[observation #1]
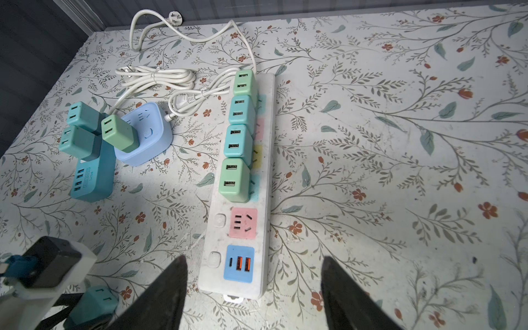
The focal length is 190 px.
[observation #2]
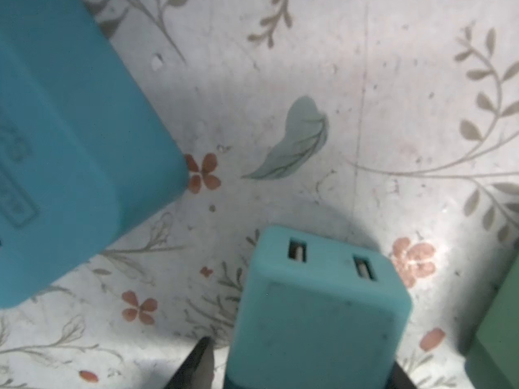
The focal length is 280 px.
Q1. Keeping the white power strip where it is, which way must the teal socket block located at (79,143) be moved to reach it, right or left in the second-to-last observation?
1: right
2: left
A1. 1

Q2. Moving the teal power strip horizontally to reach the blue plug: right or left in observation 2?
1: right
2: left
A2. 1

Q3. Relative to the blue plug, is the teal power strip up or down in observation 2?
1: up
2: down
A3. 1

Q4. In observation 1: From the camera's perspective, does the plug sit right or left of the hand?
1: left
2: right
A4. 1

